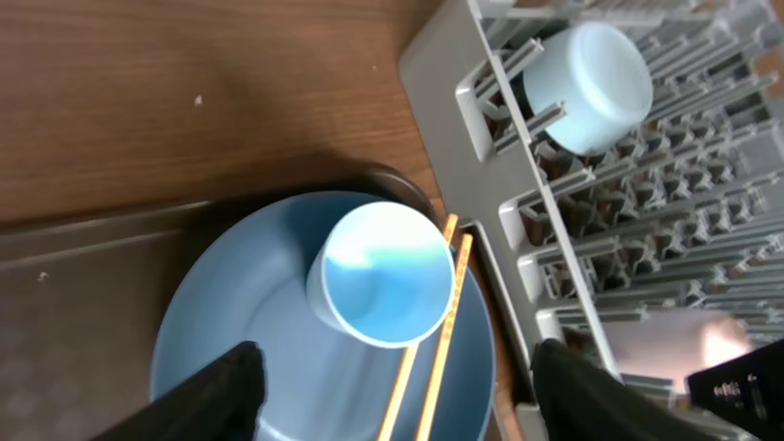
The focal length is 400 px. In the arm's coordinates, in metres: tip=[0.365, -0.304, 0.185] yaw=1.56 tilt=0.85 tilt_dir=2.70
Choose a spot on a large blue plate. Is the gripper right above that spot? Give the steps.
Large blue plate: pixel (238, 301)
Where the gripper would land: (270, 346)
Error right in the picture ≈ -0.023 m
Error up in the picture ≈ 0.027 m
Picture right, in the arm's axes = (cos(yaw), sin(yaw)) = (cos(1.56), sin(1.56)) = (0.011, 1.000)
Picture up, in the arm's axes = (-sin(yaw), cos(yaw)) = (-1.000, 0.011)
Move = error right × picture right + error up × picture up = -0.023 × (0.011, 1.000) + 0.027 × (-1.000, 0.011) = (-0.027, -0.023) m
Goal = tip + move = (0.365, -0.304) + (-0.027, -0.023) = (0.338, -0.327) m
Length of the move = √((-0.027)² + (-0.023)²) = 0.035 m
Lined up (within 0.02 m)? 0.035 ≥ 0.02, so no
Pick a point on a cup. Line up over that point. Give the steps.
Cup: pixel (589, 72)
Where the gripper would land: (270, 346)
Error right in the picture ≈ 0.208 m
Error up in the picture ≈ 0.208 m
Picture right, in the arm's axes = (cos(yaw), sin(yaw)) = (cos(1.56), sin(1.56)) = (0.011, 1.000)
Picture up, in the arm's axes = (-sin(yaw), cos(yaw)) = (-1.000, 0.011)
Move = error right × picture right + error up × picture up = 0.208 × (0.011, 1.000) + 0.208 × (-1.000, 0.011) = (-0.206, 0.210) m
Goal = tip + move = (0.365, -0.304) + (-0.206, 0.210) = (0.159, -0.094) m
Length of the move = √((-0.206)² + 0.210²) = 0.294 m
Lined up to begin with (within 0.02 m)? 0.294 ≥ 0.02, so no
